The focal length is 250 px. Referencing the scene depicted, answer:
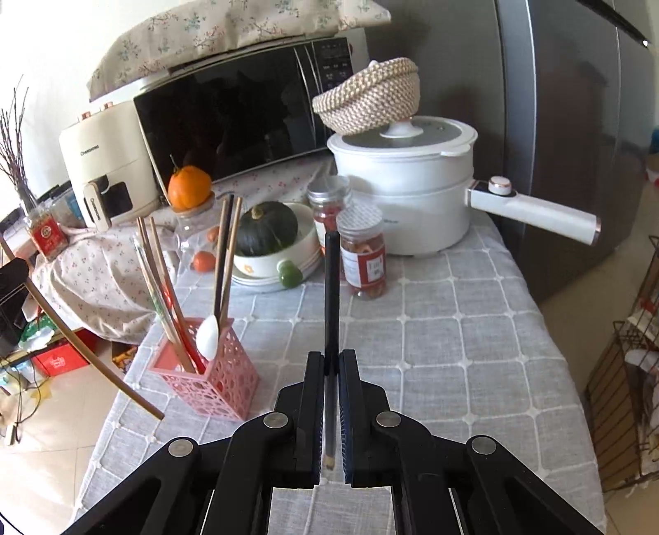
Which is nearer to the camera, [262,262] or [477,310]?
[477,310]

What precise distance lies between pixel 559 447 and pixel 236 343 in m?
0.359

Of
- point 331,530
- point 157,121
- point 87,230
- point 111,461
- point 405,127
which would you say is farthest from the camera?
point 87,230

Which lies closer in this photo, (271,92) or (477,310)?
(477,310)

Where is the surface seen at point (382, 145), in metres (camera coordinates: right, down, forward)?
(0.073, -0.184, 0.391)

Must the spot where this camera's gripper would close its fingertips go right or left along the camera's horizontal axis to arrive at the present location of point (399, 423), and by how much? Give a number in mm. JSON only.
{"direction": "right", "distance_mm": 18}

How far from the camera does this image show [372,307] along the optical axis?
40.7 cm

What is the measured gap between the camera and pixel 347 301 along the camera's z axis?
0.423m

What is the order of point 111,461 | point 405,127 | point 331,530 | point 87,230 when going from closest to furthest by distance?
point 331,530
point 111,461
point 405,127
point 87,230

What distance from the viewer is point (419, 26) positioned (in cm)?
48.8

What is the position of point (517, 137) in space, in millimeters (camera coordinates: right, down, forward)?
(333, -248, 420)

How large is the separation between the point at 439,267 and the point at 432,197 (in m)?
0.110

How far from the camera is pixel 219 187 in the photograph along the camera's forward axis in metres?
0.611

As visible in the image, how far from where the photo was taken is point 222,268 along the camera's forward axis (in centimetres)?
25.1

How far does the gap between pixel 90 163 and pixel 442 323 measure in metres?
0.766

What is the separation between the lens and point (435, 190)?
1.259ft

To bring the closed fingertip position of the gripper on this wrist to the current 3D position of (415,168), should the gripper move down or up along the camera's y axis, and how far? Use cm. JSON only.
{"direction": "up", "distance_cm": 17.6}

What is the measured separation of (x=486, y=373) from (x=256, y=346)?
289 millimetres

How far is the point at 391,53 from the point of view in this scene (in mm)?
622

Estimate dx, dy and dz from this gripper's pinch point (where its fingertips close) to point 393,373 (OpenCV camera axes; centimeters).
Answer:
(7.0, 7.3, 19.4)

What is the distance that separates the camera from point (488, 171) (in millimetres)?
526

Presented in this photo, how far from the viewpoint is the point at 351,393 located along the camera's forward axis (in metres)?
0.092

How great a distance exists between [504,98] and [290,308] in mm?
520

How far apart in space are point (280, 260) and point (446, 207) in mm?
252

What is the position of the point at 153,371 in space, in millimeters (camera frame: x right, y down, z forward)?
(-177, 95, 252)

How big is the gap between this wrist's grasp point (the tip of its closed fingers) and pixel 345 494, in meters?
0.191

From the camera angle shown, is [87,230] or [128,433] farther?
[87,230]
